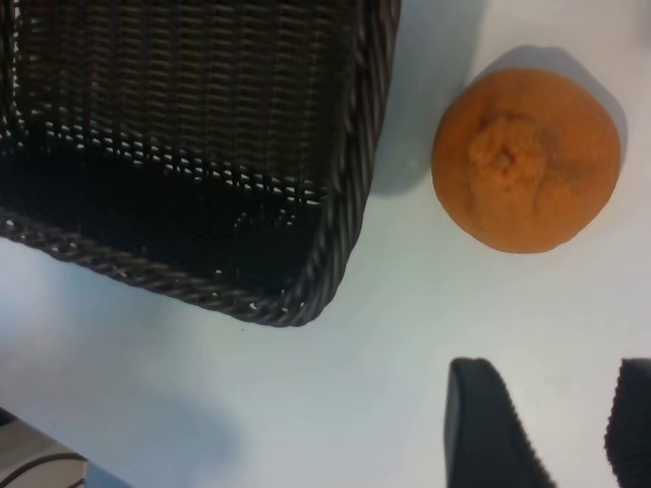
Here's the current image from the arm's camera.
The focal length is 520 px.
Let me know the depth of the point at (440, 336).
That's 34.1 centimetres.
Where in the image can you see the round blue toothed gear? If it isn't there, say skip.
skip
How far from the camera would you say the point at (42, 348) is?
Roughly 47.8 centimetres.
Tell me the distance between the camera and the orange at pixel (526, 157). If it isn't there, say skip.
Looks like 24.7 centimetres.
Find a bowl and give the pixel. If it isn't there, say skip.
skip
